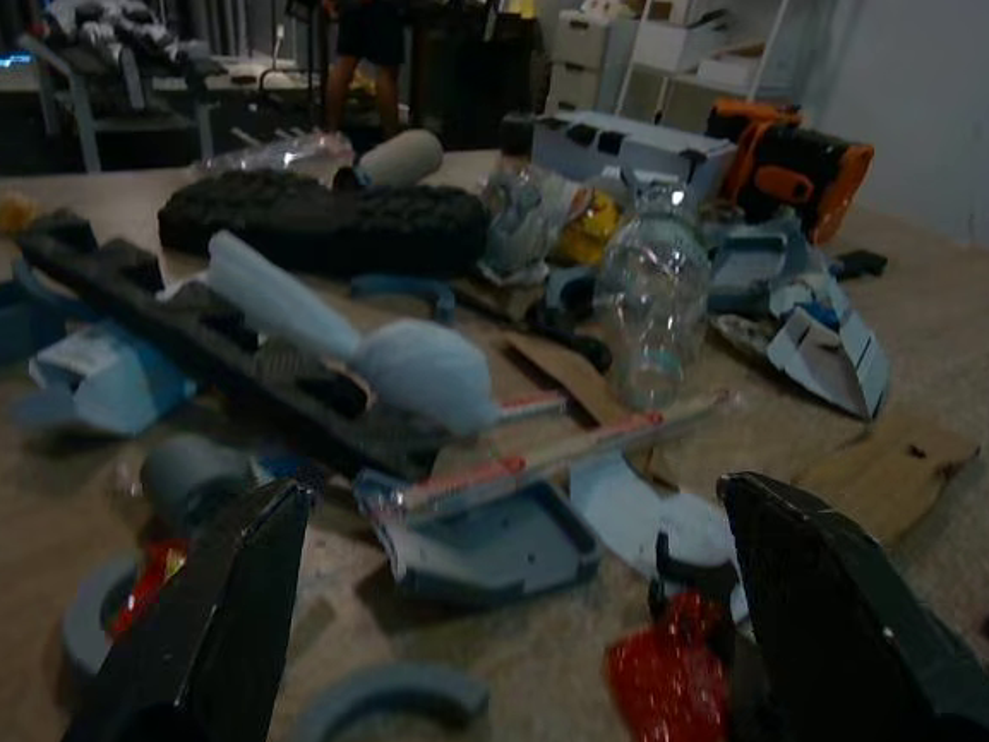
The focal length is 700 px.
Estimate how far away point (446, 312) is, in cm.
39.1
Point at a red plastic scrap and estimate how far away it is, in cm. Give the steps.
Pixel: (665, 713)
Edges: (618, 708), (727, 696)
Apparent span = √((727 − 618)² + (708 − 696)²) = 110 px
Physical span ≈ 3.2 cm
Distance from the camera = focal length × physical span ÷ apparent span = 700 × 3.2 ÷ 110 = 20.4 cm
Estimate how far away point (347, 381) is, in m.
0.29
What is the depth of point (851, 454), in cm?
30.4
